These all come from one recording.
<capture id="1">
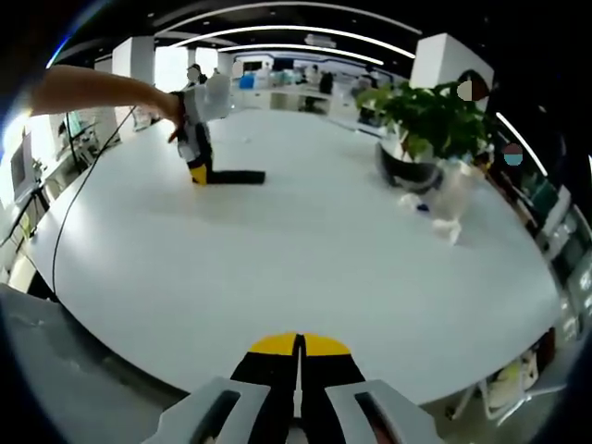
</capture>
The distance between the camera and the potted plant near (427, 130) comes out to 32.6 cm.
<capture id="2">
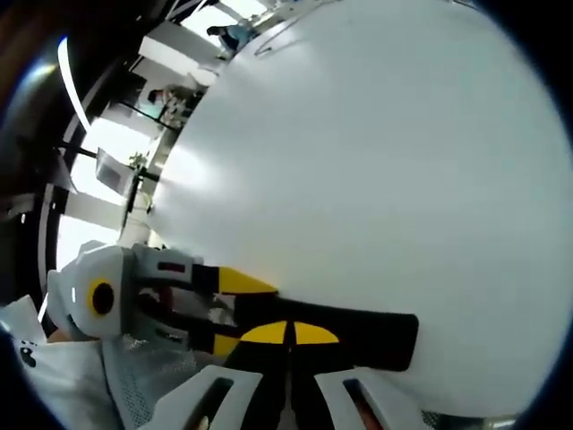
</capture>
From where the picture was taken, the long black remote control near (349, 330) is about 10.4 cm away.
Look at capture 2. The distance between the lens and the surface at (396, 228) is 11.2 cm.
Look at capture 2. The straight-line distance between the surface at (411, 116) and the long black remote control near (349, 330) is 17.6 cm.
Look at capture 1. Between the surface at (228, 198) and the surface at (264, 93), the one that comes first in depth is the surface at (228, 198).
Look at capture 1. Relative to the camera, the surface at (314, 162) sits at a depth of 44.4 cm.
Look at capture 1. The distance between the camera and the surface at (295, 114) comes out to 85.0 cm.
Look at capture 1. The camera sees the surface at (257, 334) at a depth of 17.5 cm.
